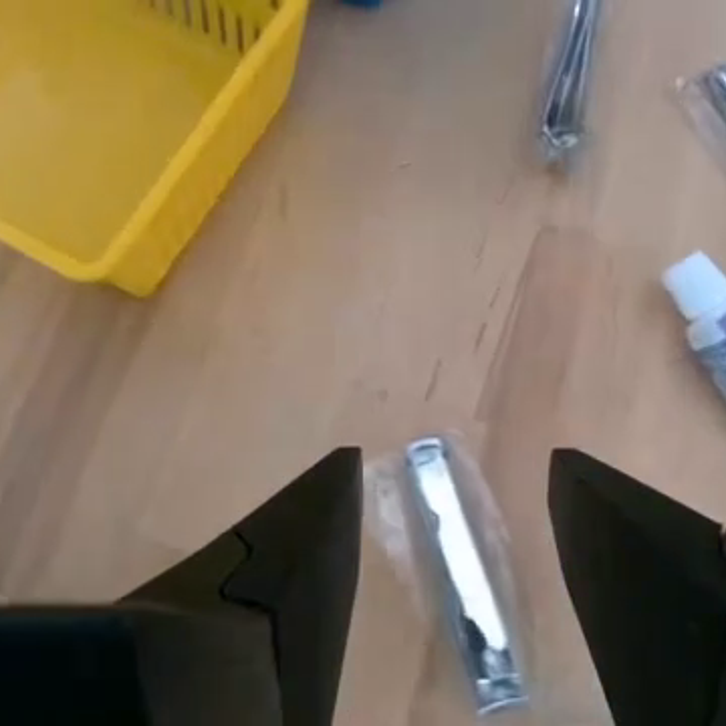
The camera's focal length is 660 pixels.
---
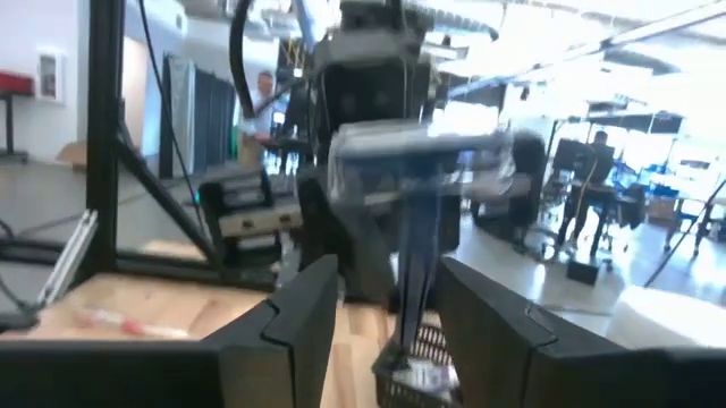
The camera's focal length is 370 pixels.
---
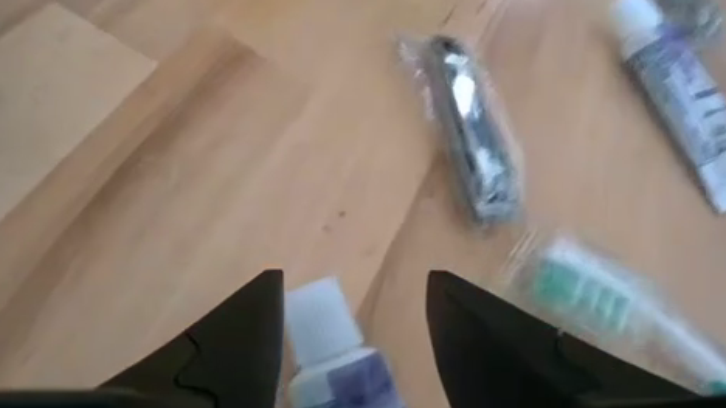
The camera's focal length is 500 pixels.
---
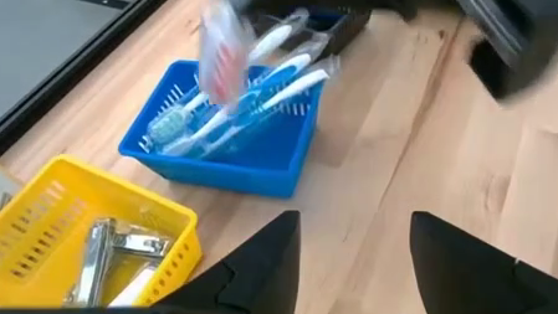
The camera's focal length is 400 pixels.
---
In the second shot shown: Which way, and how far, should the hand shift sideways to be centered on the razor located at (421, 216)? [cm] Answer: right by 0.6cm
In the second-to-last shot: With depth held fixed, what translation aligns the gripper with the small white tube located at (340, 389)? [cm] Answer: left by 0.4cm, down by 2.5cm
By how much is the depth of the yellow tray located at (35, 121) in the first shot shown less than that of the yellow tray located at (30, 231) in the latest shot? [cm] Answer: 10.7cm
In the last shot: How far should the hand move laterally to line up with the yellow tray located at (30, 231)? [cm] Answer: left by 24.8cm
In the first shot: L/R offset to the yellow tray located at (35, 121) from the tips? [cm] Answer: left by 13.3cm
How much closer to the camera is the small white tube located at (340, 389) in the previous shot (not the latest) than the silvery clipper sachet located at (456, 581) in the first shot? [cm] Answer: 6.9cm
